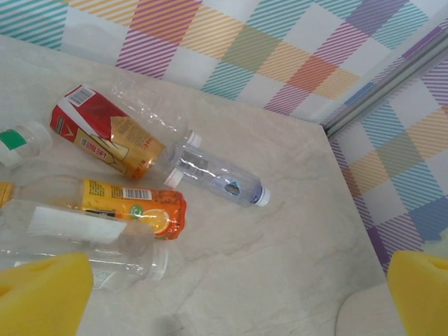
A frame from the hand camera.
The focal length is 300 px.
Q1. Figure out the distance from the fingertips to the white label at (138,194).
A. 16 centimetres B. 52 centimetres C. 29 centimetres D. 95 centimetres
A1. C. 29 centimetres

